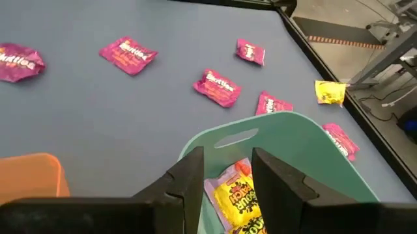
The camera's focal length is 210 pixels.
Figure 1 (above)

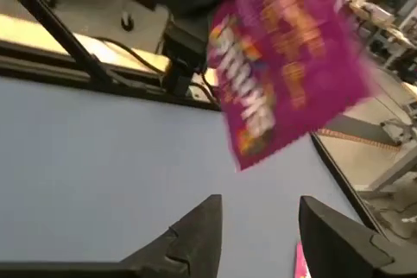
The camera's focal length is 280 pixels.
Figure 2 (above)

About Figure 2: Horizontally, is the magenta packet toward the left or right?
right
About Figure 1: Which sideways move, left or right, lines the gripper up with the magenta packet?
right
